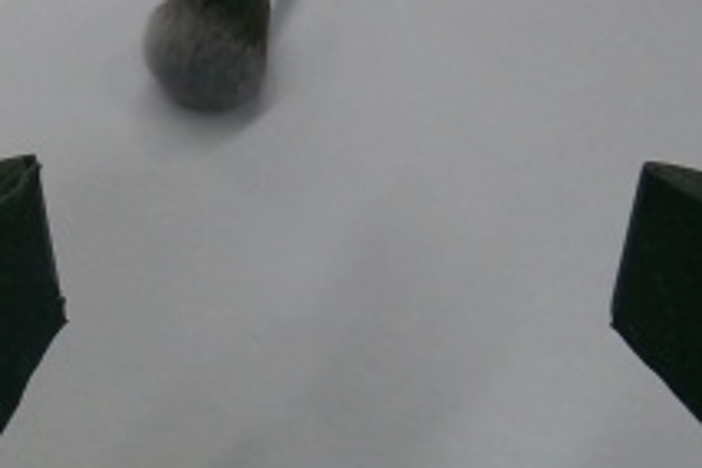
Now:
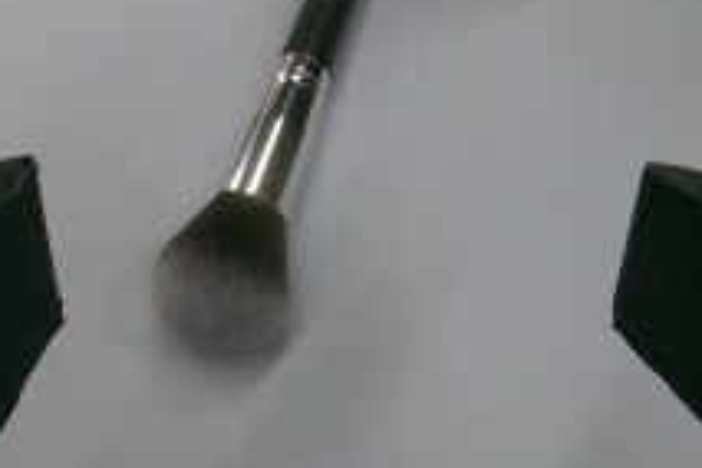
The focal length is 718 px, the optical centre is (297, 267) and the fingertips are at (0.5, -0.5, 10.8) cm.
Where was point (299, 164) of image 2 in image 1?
out of view
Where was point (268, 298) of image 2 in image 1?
[245, 46]
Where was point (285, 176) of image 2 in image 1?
out of view
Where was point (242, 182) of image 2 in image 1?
out of view
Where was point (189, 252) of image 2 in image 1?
[178, 1]
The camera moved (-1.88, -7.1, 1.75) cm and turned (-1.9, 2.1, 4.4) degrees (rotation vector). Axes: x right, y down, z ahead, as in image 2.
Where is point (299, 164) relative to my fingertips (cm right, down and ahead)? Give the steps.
Match in image 1: out of view, so can't triangulate
Depth ≈ 20.2 cm
Right of the camera = (x - centre x) * depth / focal length = (299 - 297) * 20.2 / 718 = 0.1 cm
Down from the camera = (y - centre y) * depth / focal length = (164 - 267) * 20.2 / 718 = -2.9 cm
From the fingertips = (right, down, depth) - fingertips = (0.1, -2.9, 20.2) - (0.5, -0.5, 10.8) = (-0.4, -2.4, 9.4) cm
Between the fingers? no
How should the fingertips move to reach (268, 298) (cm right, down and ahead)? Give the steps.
Match in image 1: (245, 46)
Lens distortion: small
With the camera's turn undone = (245, 46) rotated by (1.9, -2.1, -4.4) degrees = (200, 25)
Shift in y = 25 - 298 = -273 px
Pixels from centre = 25 - 267 = -242 px
Depth = (focal length * move down - pixels from centre * move ahead) / shift = (718 * (-7.1) - (-242) * 1.75) / (-273) = (-5097.8 - (-423.5)) / (-273) = -4674.3 / (-273) = 17.1 cm
Right of the camera = (x - centre x) * depth / focal length = (268 - 297) * 17.1 / 718 = -0.7 cm
Down from the camera = (y - centre y) * depth / focal length = (298 - 267) * 17.1 / 718 = 0.7 cm
From the fingertips = (right, down, depth) - fingertips = (-0.7, 0.7, 17.1) - (0.5, -0.5, 10.8) = (-1.2, 1.2, 6.3) cm
Between the fingers? no
